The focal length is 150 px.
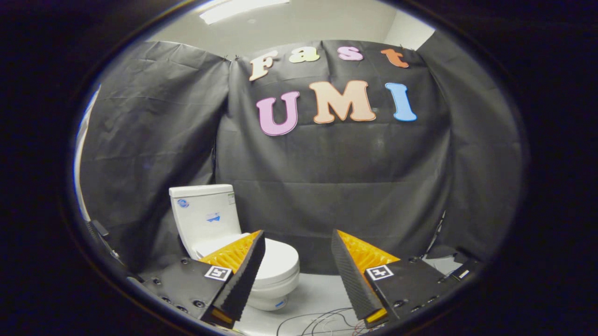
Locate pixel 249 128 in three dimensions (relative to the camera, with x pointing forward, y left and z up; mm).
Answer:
(922, 351, 347)

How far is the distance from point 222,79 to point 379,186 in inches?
57.49

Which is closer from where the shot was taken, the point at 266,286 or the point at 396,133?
the point at 266,286

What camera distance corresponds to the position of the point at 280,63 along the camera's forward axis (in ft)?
2.684

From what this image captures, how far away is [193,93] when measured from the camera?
2.367 feet

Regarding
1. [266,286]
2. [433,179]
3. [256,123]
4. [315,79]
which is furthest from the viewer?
[256,123]

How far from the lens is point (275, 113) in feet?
2.836

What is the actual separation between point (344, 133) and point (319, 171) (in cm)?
27.7

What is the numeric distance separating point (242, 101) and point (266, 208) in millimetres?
872

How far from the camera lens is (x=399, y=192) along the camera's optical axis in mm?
735

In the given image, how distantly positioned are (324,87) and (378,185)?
0.712m

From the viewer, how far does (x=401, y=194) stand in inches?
28.79

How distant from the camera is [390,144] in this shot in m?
0.722

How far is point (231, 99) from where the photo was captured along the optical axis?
3.085 feet

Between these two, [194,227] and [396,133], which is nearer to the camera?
[194,227]

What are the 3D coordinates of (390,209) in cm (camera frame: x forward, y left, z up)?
(74.6, -49.7, -23.2)

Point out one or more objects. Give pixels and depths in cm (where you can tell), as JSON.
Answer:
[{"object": "white toilet", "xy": [219, 233], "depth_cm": 67.2}, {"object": "ceiling", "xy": [327, 23]}, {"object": "plain black wall", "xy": [327, 186], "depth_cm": 82.7}, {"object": "floor", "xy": [313, 294]}, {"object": "white lid", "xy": [279, 259], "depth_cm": 46.9}]

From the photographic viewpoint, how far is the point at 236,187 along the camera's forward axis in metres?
0.958
